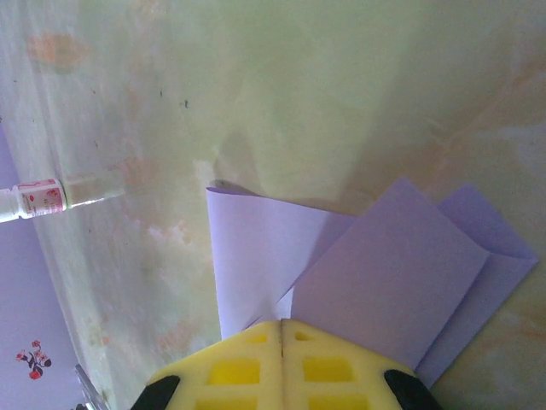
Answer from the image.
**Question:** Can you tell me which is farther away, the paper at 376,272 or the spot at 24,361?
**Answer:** the spot at 24,361

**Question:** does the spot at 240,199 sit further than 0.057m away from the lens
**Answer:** yes

